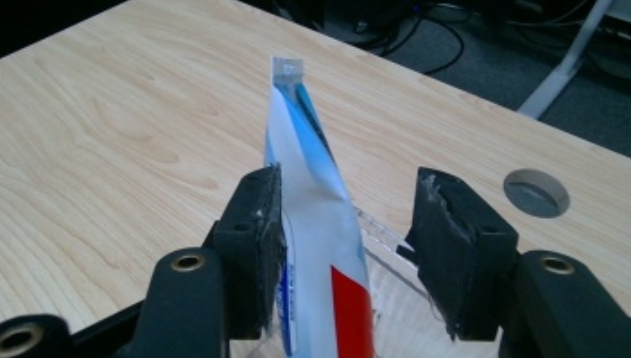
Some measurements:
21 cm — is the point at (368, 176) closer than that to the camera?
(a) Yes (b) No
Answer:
b
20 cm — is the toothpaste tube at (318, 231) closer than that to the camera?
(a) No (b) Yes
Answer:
b
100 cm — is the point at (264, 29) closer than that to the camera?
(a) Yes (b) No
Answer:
a
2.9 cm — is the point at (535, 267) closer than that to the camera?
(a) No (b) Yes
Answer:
a
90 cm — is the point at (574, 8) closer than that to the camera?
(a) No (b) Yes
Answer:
a
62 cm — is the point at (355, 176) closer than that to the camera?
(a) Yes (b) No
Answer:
a
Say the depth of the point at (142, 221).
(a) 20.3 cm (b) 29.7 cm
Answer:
b
